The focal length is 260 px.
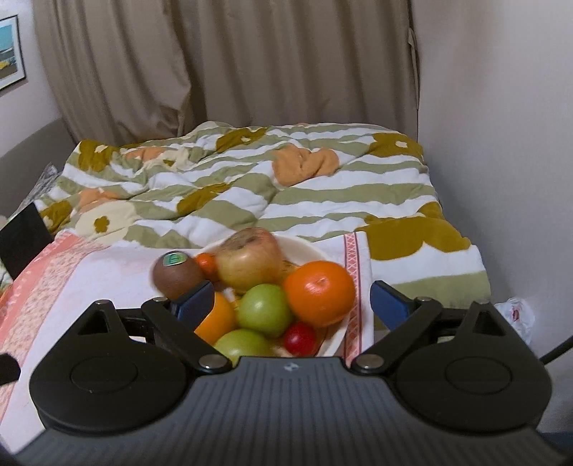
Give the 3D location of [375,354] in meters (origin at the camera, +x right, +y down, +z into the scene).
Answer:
(0.022, 0.034, 0.060)

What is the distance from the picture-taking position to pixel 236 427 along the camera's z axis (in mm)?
37

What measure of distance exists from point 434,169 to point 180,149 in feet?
3.585

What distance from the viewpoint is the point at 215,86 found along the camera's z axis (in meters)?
1.219

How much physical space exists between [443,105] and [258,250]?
93.9cm

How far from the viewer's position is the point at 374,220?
60.5cm

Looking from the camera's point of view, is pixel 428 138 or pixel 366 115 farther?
pixel 366 115

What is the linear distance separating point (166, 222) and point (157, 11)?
1038 mm

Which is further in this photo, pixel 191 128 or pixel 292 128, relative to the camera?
pixel 191 128

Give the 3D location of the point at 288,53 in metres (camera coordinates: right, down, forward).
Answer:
(-0.009, -0.796, 1.093)

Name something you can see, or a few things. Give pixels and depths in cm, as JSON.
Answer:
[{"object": "kiwi", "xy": [177, 274], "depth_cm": 24.2}]

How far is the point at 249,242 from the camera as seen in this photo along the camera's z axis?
0.865ft

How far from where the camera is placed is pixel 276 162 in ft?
2.717

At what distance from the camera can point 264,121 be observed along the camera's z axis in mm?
1373

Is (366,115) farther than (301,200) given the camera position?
Yes

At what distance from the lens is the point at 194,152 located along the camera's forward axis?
106.9 centimetres

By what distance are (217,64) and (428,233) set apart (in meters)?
1.229

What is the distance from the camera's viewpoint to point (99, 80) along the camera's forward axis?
1.100 m
